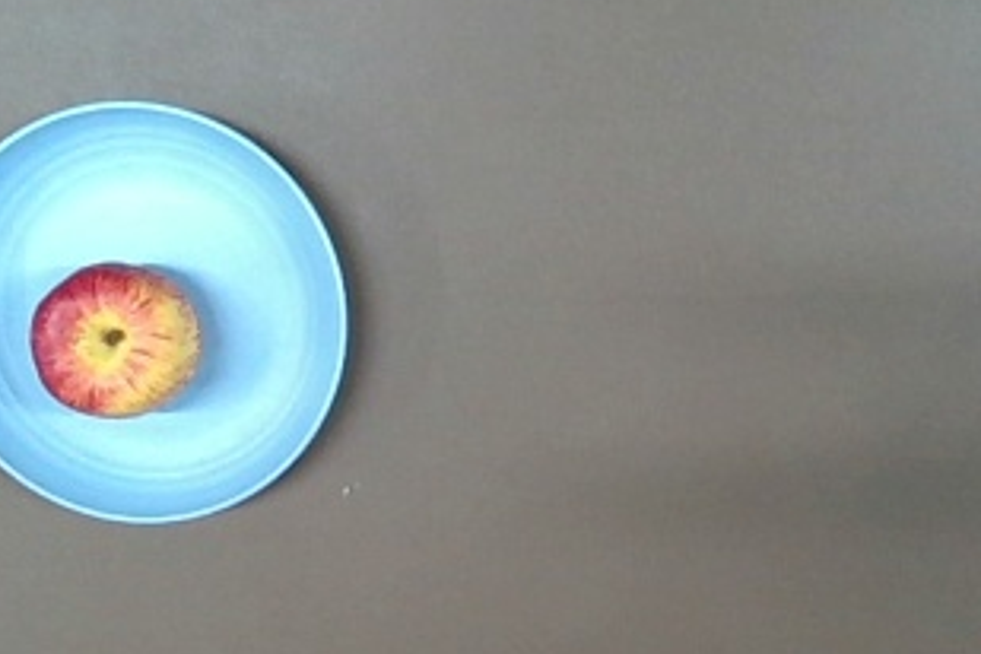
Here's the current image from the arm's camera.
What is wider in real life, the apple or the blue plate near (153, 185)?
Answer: the blue plate
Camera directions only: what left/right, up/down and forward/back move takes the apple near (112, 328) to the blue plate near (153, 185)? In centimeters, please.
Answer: right: 0.5 centimeters, up: 7.1 centimeters, forward: 4.6 centimeters
